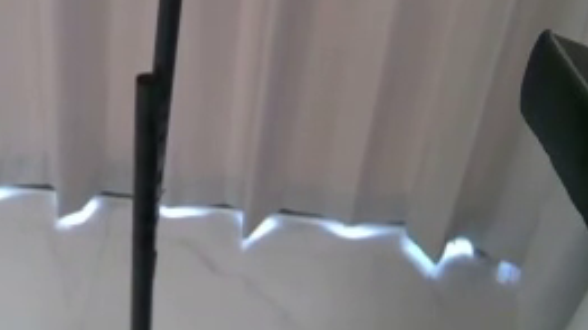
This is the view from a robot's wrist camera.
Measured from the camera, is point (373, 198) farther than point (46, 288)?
yes
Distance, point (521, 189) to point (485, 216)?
Best guess: 10 cm.
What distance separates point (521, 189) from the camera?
Estimated at 162 cm.
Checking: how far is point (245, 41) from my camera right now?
Around 147 cm.
